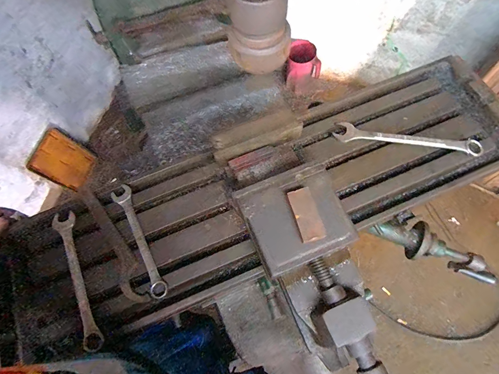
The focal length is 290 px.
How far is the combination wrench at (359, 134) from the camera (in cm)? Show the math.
Edges: (331, 132), (482, 148)
Real span across the line of sight: about 29.8 cm
Span in pixels = sqrt((482 - 331)^2 + (148 - 132)^2) = 152 px
Distance from the camera = focal length * real span / span in pixels = 290 * 29.8 / 152 = 56.9 cm
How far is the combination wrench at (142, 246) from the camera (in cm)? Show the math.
Edges: (121, 186), (165, 297)
Real span across the line of sight: about 21.5 cm
Span in pixels = sqrt((165 - 121)^2 + (297 - 186)^2) = 119 px
Distance from the camera = focal length * real span / span in pixels = 290 * 21.5 / 119 = 52.4 cm
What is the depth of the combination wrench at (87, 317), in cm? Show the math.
Edges: (58, 214), (90, 352)
Real span across the line of sight: about 24.0 cm
Span in pixels = sqrt((90 - 58)^2 + (352 - 214)^2) = 142 px
Distance from the camera = focal length * real span / span in pixels = 290 * 24.0 / 142 = 49.0 cm
